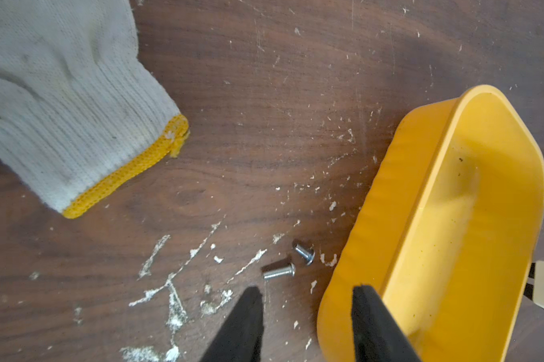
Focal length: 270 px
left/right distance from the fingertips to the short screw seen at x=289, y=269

1.1 centimetres to the left.

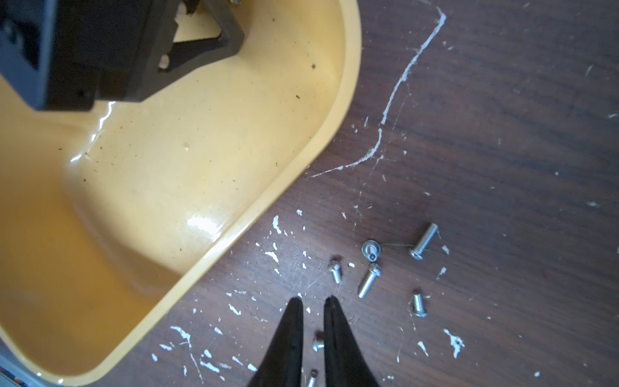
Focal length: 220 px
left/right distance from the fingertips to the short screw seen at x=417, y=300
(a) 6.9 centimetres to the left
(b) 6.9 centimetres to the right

(b) 6.9 centimetres to the right

